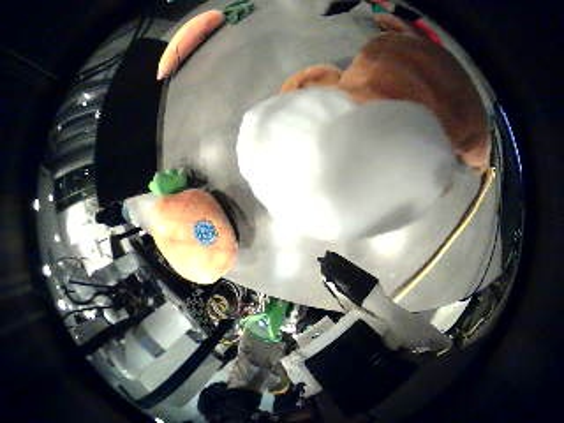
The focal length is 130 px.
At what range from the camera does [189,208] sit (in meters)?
0.107

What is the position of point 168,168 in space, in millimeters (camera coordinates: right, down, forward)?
(-200, -72, 188)

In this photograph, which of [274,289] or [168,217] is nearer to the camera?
[168,217]

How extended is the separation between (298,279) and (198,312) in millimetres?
313

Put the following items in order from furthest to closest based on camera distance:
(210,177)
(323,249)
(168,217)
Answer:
(210,177) → (323,249) → (168,217)

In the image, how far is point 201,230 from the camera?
108mm

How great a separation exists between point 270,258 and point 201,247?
80mm

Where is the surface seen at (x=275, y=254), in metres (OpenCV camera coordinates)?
(-0.005, 0.054, 0.150)

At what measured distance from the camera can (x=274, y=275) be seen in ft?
0.527

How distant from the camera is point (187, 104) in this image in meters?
0.139

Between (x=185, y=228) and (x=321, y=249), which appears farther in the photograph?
(x=321, y=249)

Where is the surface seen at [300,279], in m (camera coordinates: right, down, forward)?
(0.025, 0.085, 0.147)

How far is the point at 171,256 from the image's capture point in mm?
97

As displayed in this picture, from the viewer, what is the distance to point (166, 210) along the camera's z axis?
97mm

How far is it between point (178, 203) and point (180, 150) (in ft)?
0.394

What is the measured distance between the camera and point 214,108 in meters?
0.127

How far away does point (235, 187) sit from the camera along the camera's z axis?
0.473ft

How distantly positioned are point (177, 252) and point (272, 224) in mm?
97

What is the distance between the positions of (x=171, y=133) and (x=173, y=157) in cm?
4.5

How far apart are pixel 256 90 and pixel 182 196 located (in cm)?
13.0

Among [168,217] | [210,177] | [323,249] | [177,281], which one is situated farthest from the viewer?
[177,281]

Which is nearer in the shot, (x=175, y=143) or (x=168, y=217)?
(x=168, y=217)

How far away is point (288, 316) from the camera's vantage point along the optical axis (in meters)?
0.905
